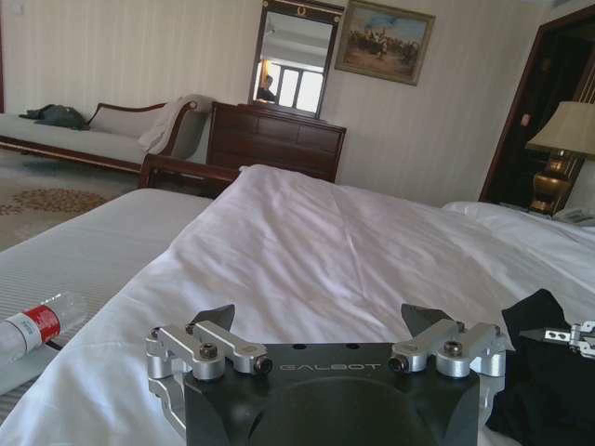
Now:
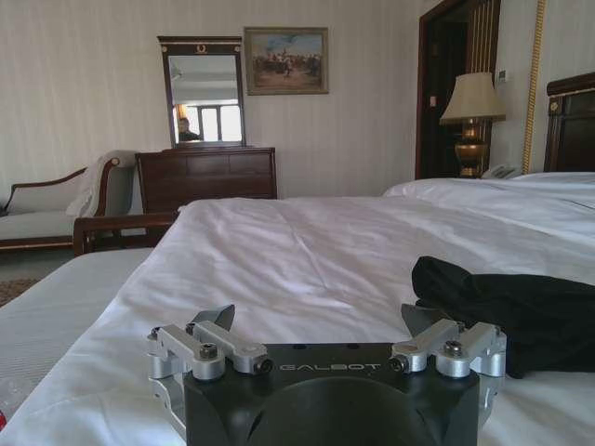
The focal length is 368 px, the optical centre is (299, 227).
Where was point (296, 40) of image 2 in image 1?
[398, 22]
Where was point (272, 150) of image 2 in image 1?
[343, 130]
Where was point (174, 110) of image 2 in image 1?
[259, 65]
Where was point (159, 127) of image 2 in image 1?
[241, 80]
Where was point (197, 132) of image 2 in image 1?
[274, 92]
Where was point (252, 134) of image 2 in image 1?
[328, 109]
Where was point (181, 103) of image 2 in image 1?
[267, 59]
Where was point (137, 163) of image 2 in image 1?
[212, 111]
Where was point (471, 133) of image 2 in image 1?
[557, 166]
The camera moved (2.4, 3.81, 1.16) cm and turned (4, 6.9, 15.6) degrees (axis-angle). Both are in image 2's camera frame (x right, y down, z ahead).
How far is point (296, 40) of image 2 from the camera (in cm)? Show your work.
Same point in image 1: (398, 22)
Lens distortion: small
Corrected for the turn = (398, 22) rotated by (-4, -6.9, -15.6) degrees = (298, 45)
Shift in y = 45 - 40 = 5 px, too small to triangulate
Depth by eye ≈ 351.4 cm
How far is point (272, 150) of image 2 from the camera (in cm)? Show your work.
Same point in image 1: (343, 130)
Lens distortion: small
Corrected for the turn = (343, 130) rotated by (-4, -6.9, -15.6) degrees = (275, 155)
Shift in y = 155 - 150 = 5 px, too small to triangulate
Depth by eye ≈ 322.1 cm
